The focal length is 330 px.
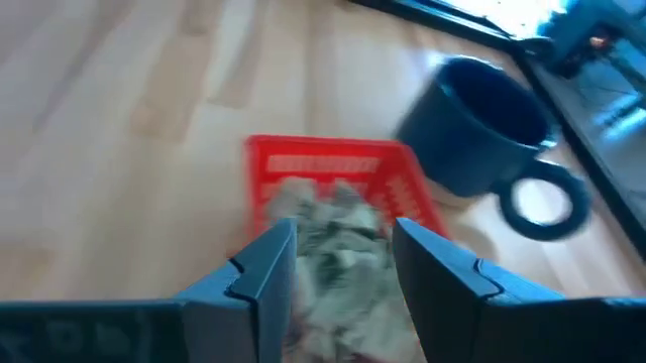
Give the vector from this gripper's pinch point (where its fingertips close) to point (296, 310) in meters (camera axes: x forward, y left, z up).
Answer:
(0.046, 0.022, -0.043)

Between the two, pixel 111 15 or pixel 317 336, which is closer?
pixel 317 336

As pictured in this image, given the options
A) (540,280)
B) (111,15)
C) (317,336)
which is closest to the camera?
(317,336)

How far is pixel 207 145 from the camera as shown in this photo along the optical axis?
24.7 centimetres

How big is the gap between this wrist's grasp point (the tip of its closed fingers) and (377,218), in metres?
0.095

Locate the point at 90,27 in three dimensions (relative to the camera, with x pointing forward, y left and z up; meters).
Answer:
(0.283, 0.200, 0.132)

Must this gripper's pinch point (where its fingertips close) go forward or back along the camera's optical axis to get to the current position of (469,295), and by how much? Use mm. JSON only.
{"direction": "back", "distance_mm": 45}

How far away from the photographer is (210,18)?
0.346 meters

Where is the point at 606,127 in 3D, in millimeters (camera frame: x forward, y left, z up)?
(2542, -2223, 407)

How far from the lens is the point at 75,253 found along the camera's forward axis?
6.98 inches

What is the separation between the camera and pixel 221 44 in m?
0.325

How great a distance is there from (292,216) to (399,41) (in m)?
0.352

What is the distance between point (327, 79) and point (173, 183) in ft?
0.642

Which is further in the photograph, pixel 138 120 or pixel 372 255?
pixel 138 120

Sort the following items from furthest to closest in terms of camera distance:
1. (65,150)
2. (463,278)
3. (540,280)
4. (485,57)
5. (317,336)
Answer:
(485,57), (540,280), (65,150), (317,336), (463,278)

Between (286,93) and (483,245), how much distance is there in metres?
0.221

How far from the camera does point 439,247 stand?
0.083 metres

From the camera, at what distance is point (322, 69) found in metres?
0.354

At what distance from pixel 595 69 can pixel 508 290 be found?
380.3cm

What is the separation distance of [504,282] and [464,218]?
239 millimetres

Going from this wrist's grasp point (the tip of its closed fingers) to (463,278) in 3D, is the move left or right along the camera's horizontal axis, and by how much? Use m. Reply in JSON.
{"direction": "right", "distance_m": 0.019}

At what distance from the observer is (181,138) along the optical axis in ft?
0.800

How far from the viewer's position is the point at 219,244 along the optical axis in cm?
20.5

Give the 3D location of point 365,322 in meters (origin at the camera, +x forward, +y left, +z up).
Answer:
(0.172, -0.023, -0.075)

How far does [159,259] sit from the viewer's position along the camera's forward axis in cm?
18.9

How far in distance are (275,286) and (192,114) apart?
223mm

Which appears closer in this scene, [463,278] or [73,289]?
[463,278]
